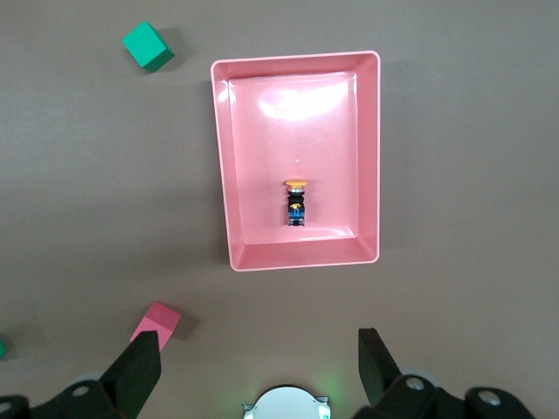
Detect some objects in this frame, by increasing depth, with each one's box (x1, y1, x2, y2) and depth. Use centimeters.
green block: [122, 21, 175, 72], 51.2 cm
small toy figurine: [286, 179, 307, 226], 58.8 cm
pink plastic tray: [211, 52, 380, 271], 58.9 cm
pink block: [130, 302, 181, 352], 63.9 cm

